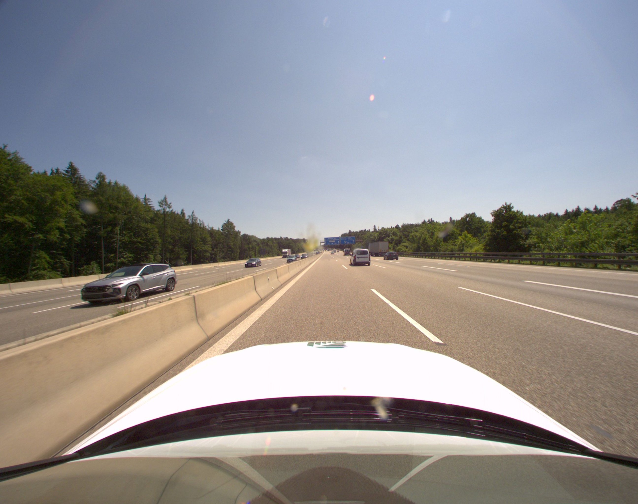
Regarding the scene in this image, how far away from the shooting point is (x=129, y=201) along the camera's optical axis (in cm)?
6186

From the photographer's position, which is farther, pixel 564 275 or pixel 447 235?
pixel 447 235

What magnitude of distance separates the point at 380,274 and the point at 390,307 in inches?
370

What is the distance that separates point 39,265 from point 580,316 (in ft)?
212

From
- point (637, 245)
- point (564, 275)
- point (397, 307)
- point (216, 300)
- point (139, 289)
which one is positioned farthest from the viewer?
point (637, 245)

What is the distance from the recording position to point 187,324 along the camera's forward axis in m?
3.95

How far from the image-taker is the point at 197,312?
4240 mm

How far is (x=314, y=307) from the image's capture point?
6730 millimetres

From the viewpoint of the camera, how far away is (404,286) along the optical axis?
10.1 metres

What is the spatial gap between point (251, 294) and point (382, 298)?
4075mm

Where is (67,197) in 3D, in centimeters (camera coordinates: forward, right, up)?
(4342, -4655, 944)

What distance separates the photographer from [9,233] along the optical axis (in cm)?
3832

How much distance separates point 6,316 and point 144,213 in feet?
231

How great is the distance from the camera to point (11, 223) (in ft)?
138

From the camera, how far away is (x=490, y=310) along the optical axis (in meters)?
5.84

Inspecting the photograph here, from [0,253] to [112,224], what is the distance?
1034 inches

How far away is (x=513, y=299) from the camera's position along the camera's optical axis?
7.04 metres

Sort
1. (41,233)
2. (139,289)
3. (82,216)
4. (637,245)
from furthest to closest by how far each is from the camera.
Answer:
(82,216), (41,233), (637,245), (139,289)

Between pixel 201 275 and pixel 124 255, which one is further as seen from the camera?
pixel 124 255

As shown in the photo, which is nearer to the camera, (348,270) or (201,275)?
(348,270)

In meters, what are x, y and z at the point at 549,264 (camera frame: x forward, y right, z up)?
(20.57, 19.45, -1.15)

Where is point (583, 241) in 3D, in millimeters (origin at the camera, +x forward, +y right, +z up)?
(22888, 24926, 885)

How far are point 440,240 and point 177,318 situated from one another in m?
57.1
